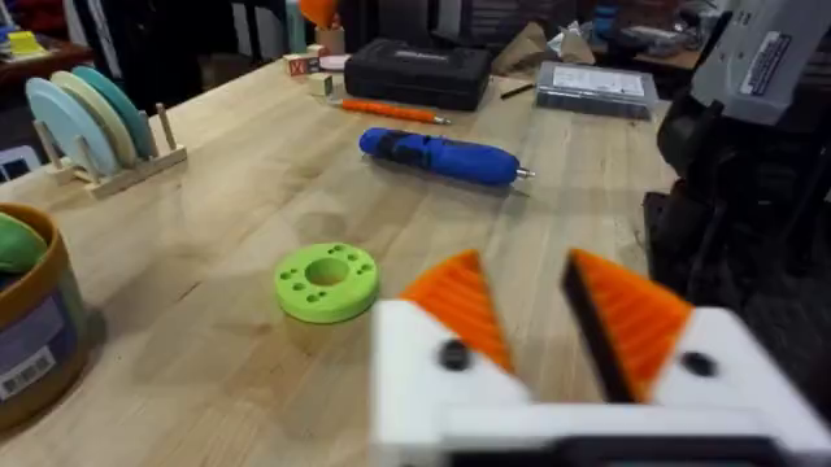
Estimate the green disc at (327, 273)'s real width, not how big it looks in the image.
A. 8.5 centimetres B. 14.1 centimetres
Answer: A.
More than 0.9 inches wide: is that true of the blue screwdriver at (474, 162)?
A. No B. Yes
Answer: B.
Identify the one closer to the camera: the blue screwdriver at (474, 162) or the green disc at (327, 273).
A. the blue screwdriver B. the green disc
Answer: B.
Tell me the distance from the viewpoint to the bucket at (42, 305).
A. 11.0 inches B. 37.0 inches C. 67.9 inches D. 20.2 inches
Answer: A.
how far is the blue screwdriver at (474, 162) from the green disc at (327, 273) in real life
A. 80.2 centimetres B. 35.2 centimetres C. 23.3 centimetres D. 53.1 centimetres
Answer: C.
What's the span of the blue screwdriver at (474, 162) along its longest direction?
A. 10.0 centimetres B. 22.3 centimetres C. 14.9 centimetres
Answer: B.
